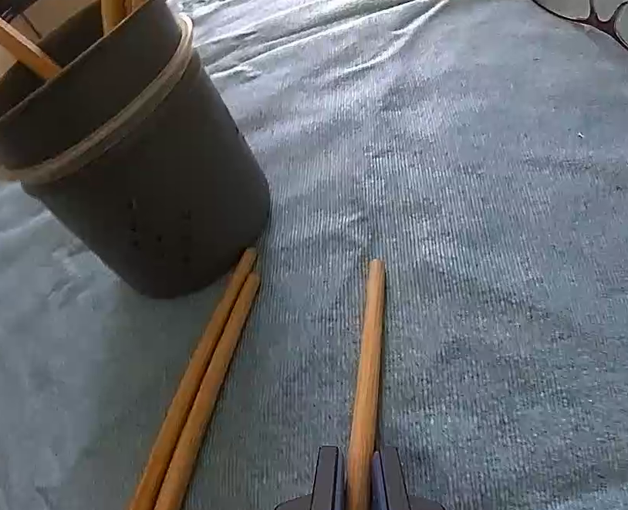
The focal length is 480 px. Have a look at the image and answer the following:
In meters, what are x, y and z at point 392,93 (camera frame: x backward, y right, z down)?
(-0.214, 0.035, -0.077)

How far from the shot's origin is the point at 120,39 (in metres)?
0.112

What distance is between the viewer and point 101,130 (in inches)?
4.74

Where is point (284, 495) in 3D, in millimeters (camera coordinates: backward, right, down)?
(-123, -9, 68)

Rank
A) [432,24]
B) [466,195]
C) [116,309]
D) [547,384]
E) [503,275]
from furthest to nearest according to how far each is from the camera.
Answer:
1. [432,24]
2. [116,309]
3. [466,195]
4. [503,275]
5. [547,384]

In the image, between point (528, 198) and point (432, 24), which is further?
point (432, 24)

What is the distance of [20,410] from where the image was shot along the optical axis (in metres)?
0.180

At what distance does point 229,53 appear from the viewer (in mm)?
299

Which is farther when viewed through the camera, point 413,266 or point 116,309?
point 116,309

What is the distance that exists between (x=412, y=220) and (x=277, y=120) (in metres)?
0.100

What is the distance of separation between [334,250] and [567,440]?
0.100 meters

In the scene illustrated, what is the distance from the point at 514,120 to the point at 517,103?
0.013 meters

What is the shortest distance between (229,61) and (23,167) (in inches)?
7.73

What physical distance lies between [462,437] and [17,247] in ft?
0.903

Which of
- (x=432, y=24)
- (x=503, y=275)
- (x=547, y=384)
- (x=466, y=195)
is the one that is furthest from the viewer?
(x=432, y=24)

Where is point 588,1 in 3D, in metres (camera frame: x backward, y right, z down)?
(-0.206, 0.146, -0.151)

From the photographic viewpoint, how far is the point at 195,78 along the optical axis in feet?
0.467

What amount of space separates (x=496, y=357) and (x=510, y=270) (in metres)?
0.030

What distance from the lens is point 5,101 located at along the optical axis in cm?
14.5

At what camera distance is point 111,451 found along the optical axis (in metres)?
0.151

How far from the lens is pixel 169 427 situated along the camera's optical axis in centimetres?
14.3

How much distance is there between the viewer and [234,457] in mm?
135

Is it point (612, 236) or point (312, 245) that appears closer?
point (612, 236)
